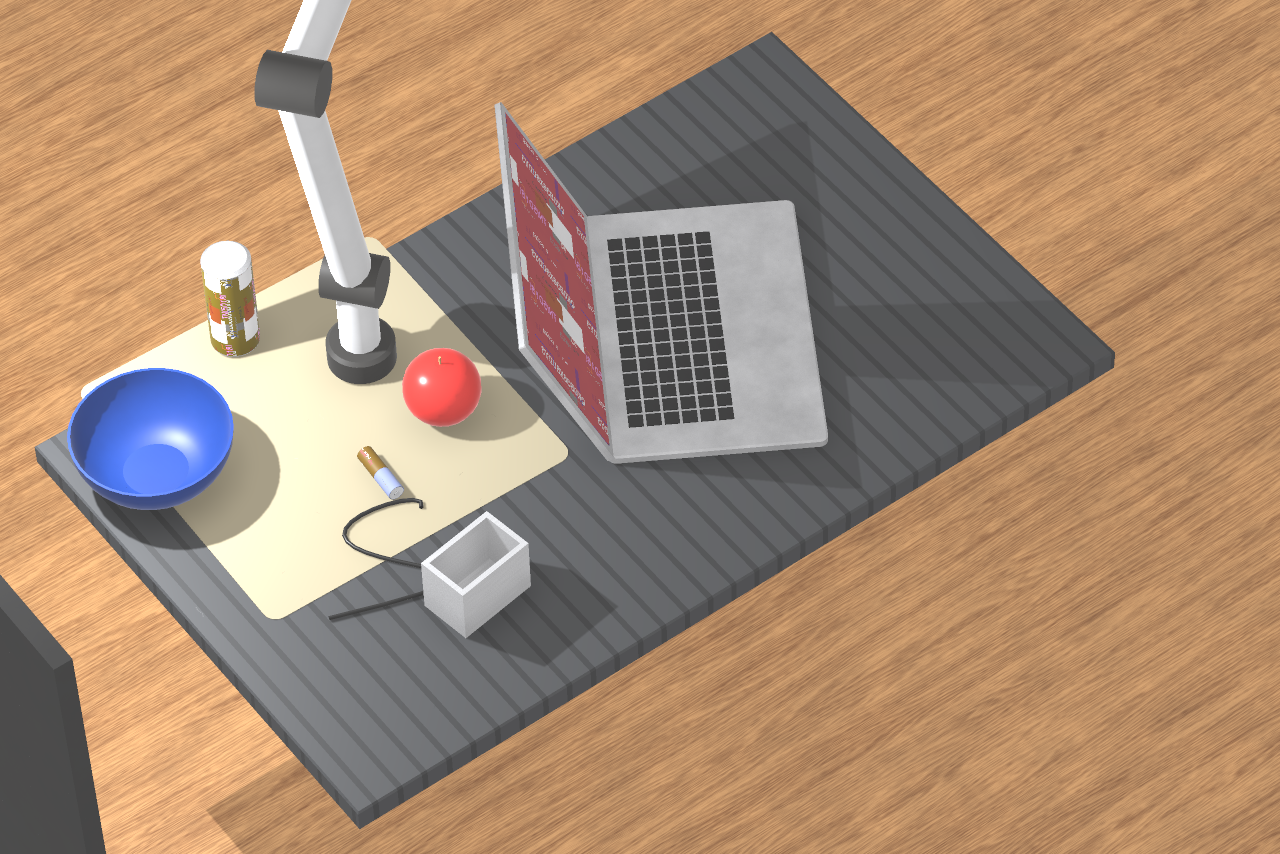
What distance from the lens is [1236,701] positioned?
6.027m

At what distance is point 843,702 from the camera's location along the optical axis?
237.69 inches

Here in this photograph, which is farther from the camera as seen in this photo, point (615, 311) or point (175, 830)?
point (175, 830)

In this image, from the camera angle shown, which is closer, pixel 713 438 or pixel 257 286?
pixel 713 438

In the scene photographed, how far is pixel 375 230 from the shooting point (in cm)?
651.5

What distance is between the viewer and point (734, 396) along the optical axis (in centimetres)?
547.0

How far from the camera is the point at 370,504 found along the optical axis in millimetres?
5402

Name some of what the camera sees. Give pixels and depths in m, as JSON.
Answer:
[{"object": "can", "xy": [230, 298], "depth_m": 5.454}]

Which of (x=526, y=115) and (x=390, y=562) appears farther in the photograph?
(x=526, y=115)

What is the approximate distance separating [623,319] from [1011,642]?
79.9 cm

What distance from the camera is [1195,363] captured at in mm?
6352

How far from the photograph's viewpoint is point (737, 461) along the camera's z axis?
542.9 centimetres

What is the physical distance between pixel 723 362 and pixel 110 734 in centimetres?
97.6

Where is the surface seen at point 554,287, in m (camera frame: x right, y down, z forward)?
(-0.089, -0.145, 5.432)

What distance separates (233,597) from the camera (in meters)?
5.329

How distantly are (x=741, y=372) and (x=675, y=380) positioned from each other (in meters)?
0.070

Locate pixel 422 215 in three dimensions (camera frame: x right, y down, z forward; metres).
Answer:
(-0.273, -0.265, 6.530)

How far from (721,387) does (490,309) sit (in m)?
0.275
